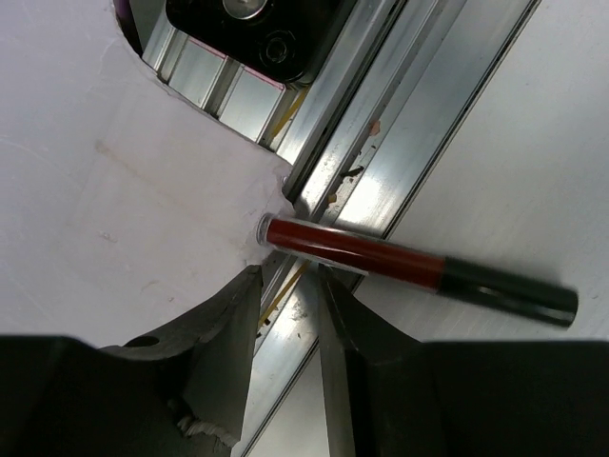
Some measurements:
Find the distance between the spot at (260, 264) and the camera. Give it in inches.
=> Roughly 5.9 inches.
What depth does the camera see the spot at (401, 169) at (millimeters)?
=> Roughly 135 millimeters.
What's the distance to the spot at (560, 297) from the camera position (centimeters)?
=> Roughly 11.3 centimeters.
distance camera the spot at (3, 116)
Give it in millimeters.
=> Roughly 188 millimeters.
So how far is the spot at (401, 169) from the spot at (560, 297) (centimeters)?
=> Roughly 6.5 centimeters.
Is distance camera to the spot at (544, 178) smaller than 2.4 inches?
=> No.
